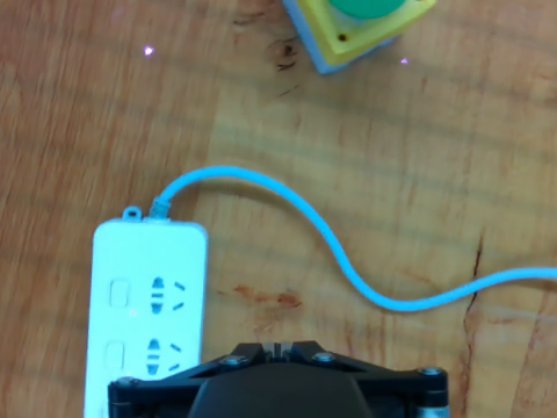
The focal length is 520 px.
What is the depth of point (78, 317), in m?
0.379
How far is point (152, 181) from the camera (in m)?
0.378
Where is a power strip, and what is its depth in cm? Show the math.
Pixel: (150, 251)
Edges: (89, 311), (201, 317)
Apparent size = sqrt((201 - 89)^2 + (317 - 311)^2) = 112 px
Actual size ≈ 7.4 cm
Distance = focal length * actual size / apparent size = 520 * 7.4 / 112 = 34.4 cm
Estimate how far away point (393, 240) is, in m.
0.397
